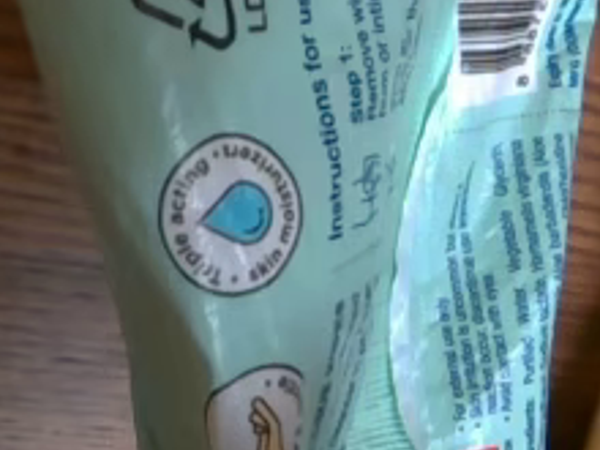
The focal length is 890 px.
the surface at (64, 246) / the surface at (4, 435) distance ... 5 cm
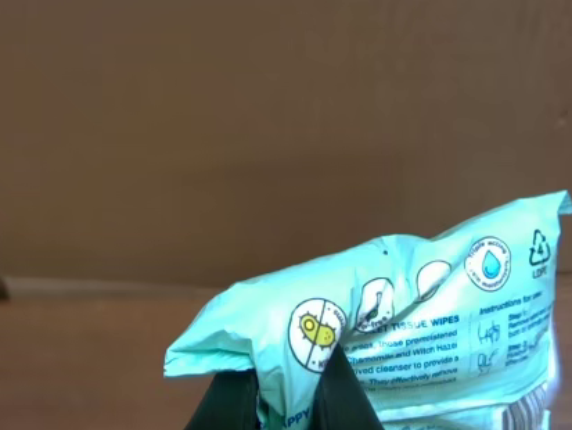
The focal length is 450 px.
the surface at (535, 47) / the surface at (17, 396) distance ... 62 cm
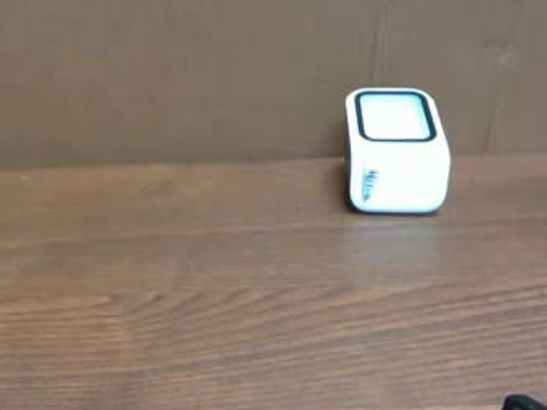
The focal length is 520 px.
the surface at (280, 262) / the surface at (216, 254) distance ... 6 cm
